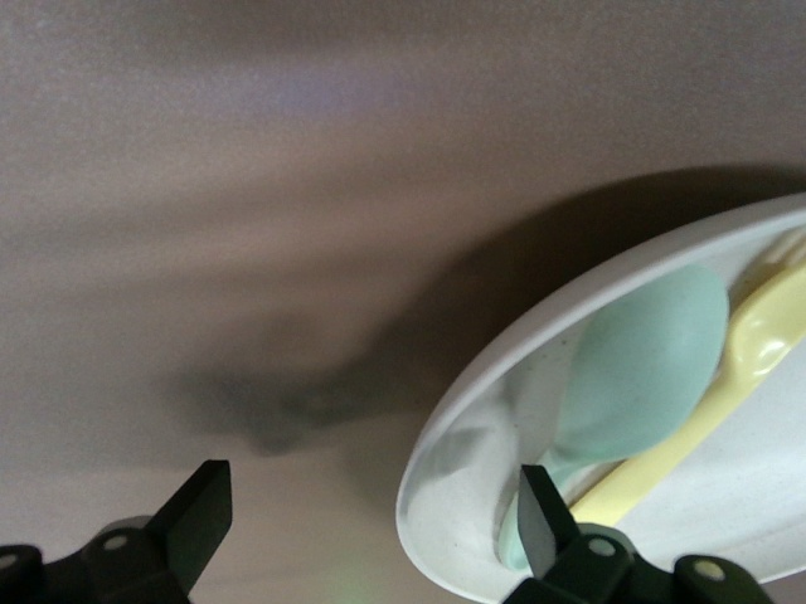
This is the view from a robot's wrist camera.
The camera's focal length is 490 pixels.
[INFO] sideways offset of the spoon @ (642, 365) from fingertips: Right: 6.7 centimeters
